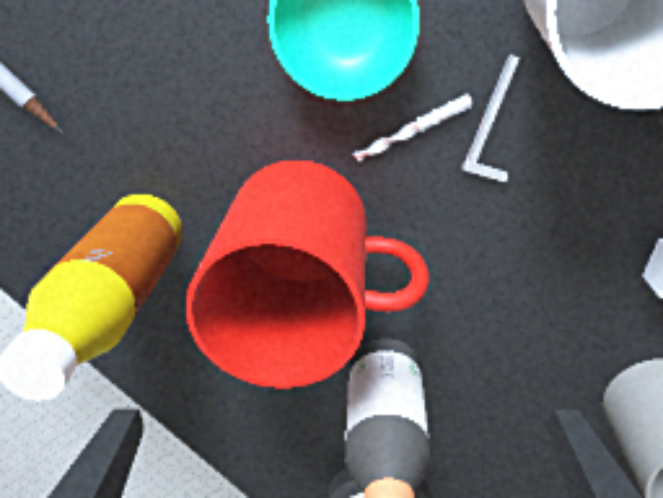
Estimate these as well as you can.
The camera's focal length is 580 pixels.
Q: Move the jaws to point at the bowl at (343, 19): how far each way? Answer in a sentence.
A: Before approaching the bowl, the arm must first move 0.1in left and 1.5in up.
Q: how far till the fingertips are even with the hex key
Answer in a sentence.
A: The along-axis distance from the fingertips to the hex key works out to 9.9in.
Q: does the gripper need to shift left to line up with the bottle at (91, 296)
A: yes
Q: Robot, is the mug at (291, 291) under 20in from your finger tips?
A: yes
